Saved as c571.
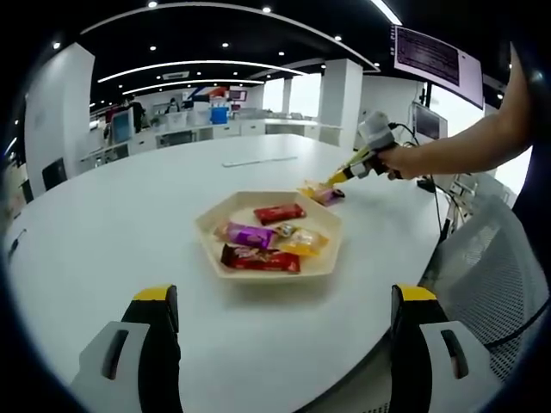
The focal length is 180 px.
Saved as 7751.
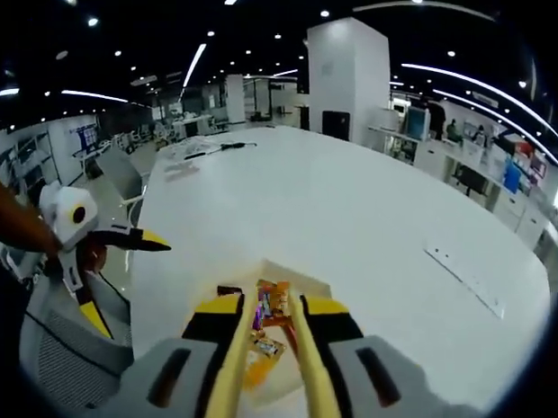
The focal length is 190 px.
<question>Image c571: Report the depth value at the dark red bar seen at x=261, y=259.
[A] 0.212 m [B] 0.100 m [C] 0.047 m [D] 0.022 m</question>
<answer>[A] 0.212 m</answer>
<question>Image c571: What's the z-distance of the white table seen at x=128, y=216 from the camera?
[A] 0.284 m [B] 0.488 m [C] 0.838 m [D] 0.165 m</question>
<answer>[A] 0.284 m</answer>
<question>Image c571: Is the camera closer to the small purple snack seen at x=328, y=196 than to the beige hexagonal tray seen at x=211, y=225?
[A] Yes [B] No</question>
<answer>[B] No</answer>
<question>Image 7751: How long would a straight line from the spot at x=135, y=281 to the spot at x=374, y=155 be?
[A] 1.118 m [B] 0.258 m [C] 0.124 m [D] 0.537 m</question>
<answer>[A] 1.118 m</answer>
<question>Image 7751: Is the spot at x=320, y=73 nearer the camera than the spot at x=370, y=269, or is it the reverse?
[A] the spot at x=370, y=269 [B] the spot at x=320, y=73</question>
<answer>[A] the spot at x=370, y=269</answer>
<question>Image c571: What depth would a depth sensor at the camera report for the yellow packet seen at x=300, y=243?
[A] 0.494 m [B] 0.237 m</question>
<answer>[B] 0.237 m</answer>
